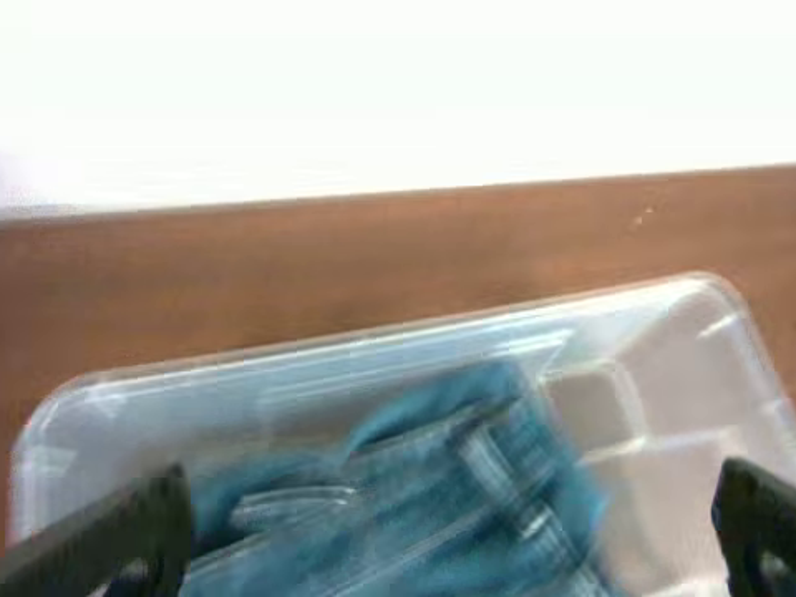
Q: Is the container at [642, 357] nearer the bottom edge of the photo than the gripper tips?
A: No
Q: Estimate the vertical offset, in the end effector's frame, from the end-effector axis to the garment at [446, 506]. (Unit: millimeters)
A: Down 147 mm
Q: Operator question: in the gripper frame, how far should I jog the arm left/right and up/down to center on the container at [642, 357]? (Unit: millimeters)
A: Right 151 mm, then down 161 mm
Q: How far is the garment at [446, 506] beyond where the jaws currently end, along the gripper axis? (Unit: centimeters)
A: Roughly 13.3 cm
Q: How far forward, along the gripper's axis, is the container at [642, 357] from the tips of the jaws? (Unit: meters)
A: Roughly 0.301 m
